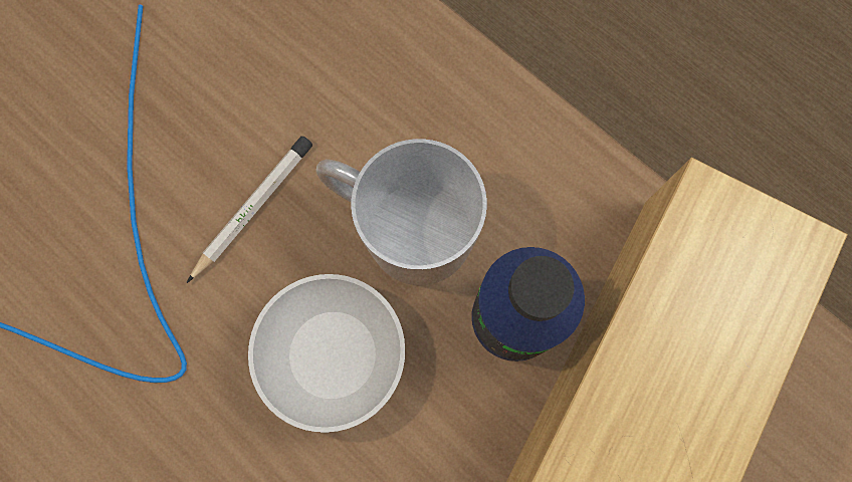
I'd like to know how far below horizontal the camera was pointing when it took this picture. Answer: 77°
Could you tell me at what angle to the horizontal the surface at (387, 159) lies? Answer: 88°
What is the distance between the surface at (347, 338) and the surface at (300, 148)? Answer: 13cm
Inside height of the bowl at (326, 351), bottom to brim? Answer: 3cm
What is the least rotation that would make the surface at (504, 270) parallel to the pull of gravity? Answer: 32°
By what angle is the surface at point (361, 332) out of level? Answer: 0°
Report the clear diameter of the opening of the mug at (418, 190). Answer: 7cm
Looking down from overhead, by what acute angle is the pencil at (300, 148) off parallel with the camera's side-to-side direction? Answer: 53°
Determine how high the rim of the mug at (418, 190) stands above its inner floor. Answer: 7cm
